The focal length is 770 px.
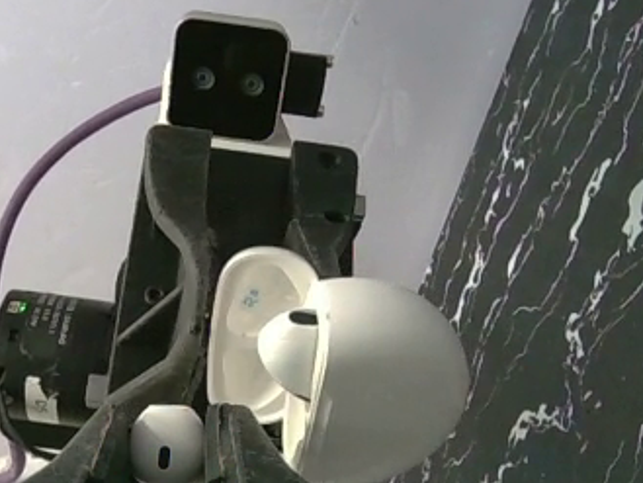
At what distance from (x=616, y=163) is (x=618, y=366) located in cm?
12.5

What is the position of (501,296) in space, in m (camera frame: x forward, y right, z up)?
(0.570, 0.126, -0.040)

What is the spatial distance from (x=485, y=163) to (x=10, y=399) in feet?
1.51

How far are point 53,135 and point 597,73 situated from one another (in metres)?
0.43

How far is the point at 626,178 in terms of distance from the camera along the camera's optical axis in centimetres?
46.5

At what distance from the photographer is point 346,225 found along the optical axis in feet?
0.78

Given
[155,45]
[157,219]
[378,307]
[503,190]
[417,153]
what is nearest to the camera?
[378,307]

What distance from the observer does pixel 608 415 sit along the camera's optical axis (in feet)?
1.36

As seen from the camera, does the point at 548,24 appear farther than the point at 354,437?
Yes

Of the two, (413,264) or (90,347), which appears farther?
(413,264)

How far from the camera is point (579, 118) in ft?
1.76

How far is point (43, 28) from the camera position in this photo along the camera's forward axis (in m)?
0.64

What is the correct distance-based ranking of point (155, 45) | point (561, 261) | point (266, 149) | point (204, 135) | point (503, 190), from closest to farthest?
1. point (204, 135)
2. point (266, 149)
3. point (561, 261)
4. point (503, 190)
5. point (155, 45)

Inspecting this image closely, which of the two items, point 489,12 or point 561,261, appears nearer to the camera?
point 561,261

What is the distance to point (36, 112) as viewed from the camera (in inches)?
26.05

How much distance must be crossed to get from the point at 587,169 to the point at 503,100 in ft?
0.55

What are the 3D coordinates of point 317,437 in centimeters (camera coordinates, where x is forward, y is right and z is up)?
(14.4, -0.1, -3.7)

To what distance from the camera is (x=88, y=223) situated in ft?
2.30

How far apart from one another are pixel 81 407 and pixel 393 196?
0.47 m

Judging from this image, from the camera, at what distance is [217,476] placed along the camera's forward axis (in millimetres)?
100

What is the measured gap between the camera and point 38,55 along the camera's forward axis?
64.8 centimetres

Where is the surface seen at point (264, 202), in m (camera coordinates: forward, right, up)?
(0.265, -0.020, 0.013)

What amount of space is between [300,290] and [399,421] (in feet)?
0.10
